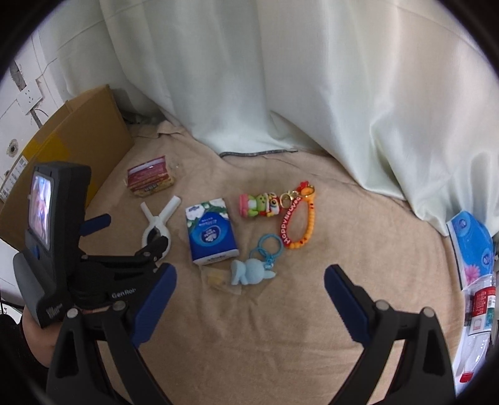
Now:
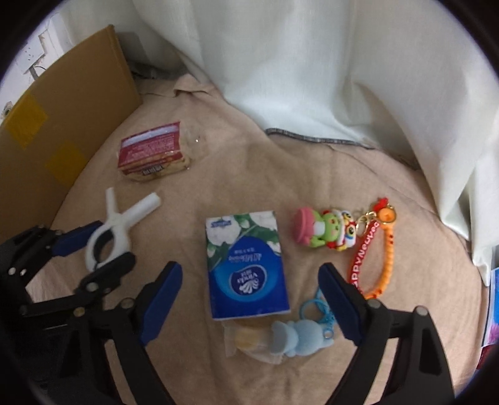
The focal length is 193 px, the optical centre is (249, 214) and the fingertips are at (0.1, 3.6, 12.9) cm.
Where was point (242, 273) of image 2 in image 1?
[207, 231]
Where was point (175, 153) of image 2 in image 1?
[164, 174]
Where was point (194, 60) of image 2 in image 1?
[169, 111]
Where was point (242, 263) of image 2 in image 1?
[206, 226]
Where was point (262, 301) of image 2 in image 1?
[219, 244]
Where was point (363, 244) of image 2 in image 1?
[288, 211]
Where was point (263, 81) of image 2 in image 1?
[216, 121]
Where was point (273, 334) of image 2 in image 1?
[231, 270]
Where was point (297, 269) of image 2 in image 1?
[243, 231]
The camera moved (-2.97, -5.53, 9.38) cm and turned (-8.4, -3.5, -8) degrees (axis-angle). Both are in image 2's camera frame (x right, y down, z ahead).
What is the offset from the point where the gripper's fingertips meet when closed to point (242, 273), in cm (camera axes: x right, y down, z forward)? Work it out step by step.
In image 1: (207, 231)
Lens distortion: small
Corrected for the turn = (207, 231) rotated by (8.4, 3.5, 8) degrees = (219, 198)
Shift in y = 198 - 273 = -75 px
Pixels from centre = 198 - 214 = -16 px
Depth = (focal length · move down - pixels from centre · move ahead) / shift = (193 · (-5.53) - (-16) · 9.38) / (-75) = (-1067.29 - (-150.08)) / (-75) = -917.21 / (-75) = 12.2 cm
Right of the camera = (x - centre x) · depth / focal length = (242 - 249) · 12.2 / 193 = -0.4 cm
Down from the camera = (y - centre y) · depth / focal length = (273 - 214) · 12.2 / 193 = 3.7 cm
From the fingertips = (right, down, depth) - fingertips = (-0.4, 3.7, 12.2) - (0.1, 3.6, 12.9) = (-0.5, 0.1, -0.7) cm
Between the fingers? yes
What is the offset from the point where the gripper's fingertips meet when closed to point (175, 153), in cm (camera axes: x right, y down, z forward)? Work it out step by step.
In image 1: (164, 174)
Lens distortion: too large to triangulate
Depth by eye ≈ 15.5 cm
Right of the camera ≈ -6.5 cm
Down from the camera ≈ -5.4 cm
From the fingertips = (right, down, depth) - fingertips = (-6.5, -5.4, 15.5) - (0.1, 3.6, 12.9) = (-6.6, -9.0, 2.6) cm
Between the fingers? no
